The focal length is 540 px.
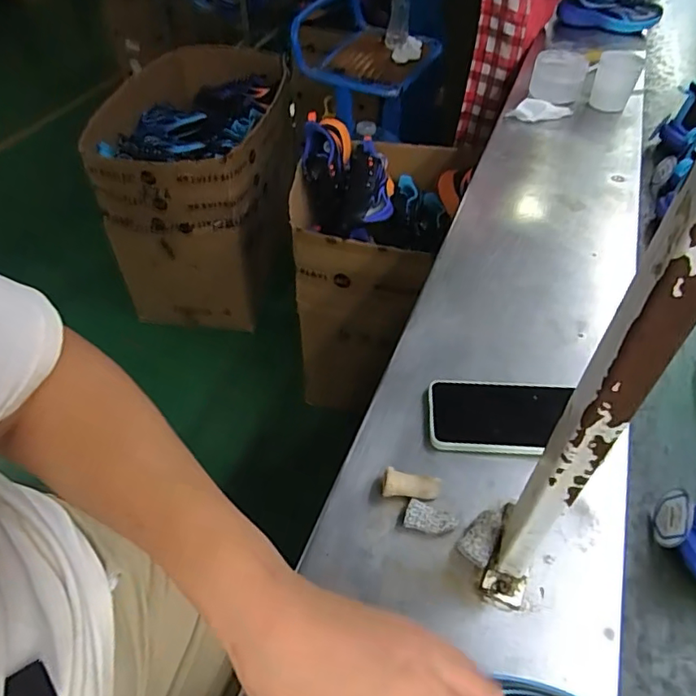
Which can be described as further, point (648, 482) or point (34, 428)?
point (648, 482)

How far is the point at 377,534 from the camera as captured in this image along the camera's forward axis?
0.443 m

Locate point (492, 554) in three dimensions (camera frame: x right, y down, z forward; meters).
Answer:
(0.113, 0.162, 0.422)

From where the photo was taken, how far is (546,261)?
681mm

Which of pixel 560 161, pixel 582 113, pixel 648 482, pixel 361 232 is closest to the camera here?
pixel 648 482

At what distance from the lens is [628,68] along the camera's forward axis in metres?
0.936

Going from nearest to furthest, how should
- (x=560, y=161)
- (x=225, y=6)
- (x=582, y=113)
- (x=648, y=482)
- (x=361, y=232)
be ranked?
(x=648, y=482), (x=560, y=161), (x=582, y=113), (x=361, y=232), (x=225, y=6)

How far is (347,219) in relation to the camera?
3.562 ft

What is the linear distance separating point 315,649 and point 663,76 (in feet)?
4.413

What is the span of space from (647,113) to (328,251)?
25.47 inches

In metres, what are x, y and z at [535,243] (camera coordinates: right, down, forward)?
(0.246, -0.137, 0.706)

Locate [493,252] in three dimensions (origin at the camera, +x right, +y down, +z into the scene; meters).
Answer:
(0.188, -0.124, 0.698)

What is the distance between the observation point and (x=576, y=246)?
0.699m

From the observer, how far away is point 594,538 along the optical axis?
437 mm

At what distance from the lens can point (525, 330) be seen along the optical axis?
23.78 inches

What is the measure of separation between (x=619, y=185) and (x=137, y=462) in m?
0.805

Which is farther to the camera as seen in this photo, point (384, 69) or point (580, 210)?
point (384, 69)

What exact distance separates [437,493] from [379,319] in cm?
67.1

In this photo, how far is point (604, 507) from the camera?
1.481 ft

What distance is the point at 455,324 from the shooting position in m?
0.618

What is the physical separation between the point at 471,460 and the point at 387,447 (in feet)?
0.256

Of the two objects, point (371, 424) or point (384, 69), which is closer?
point (371, 424)

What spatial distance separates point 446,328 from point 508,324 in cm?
7.2
